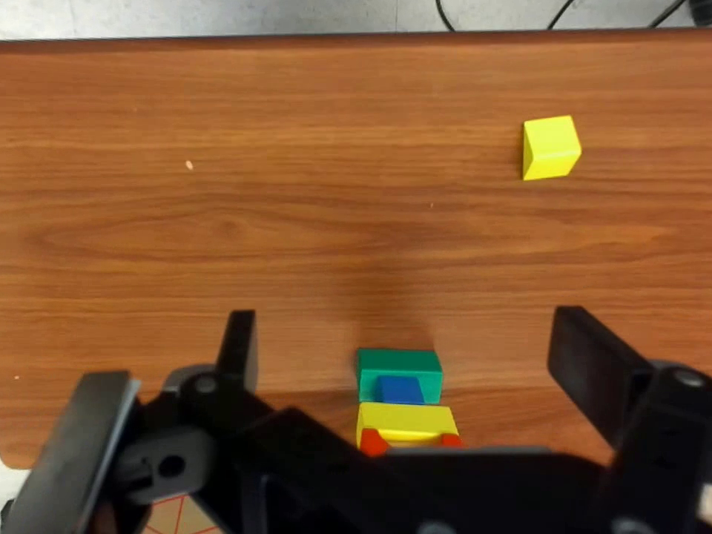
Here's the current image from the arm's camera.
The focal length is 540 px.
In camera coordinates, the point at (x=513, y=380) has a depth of 44.0 cm.
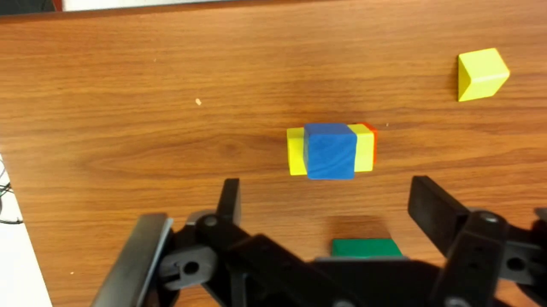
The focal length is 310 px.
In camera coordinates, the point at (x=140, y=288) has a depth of 8.3 cm.
